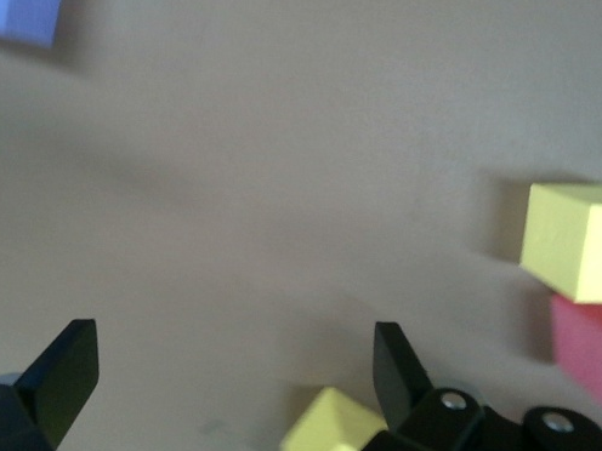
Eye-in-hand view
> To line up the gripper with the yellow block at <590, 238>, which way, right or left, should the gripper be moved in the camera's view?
right
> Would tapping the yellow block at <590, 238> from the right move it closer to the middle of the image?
yes
